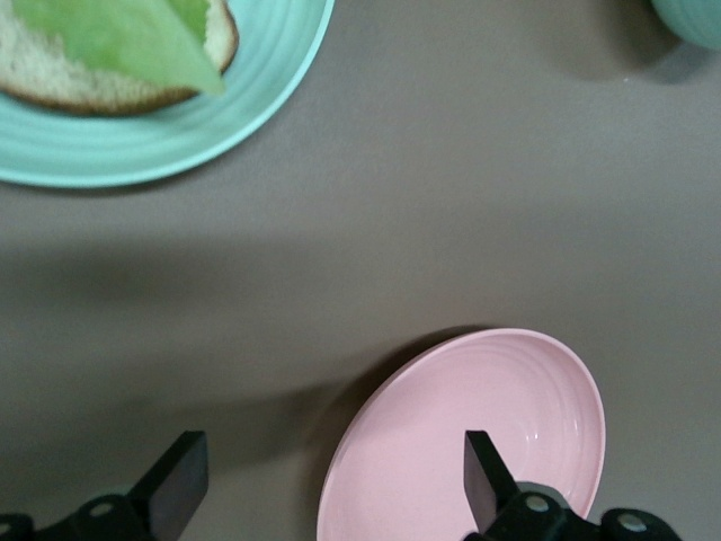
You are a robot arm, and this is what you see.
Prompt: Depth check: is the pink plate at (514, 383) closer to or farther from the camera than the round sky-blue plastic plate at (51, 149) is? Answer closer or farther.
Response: farther

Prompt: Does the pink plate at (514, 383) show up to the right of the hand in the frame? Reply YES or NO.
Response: YES

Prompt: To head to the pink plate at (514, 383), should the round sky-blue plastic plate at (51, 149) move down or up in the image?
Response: down

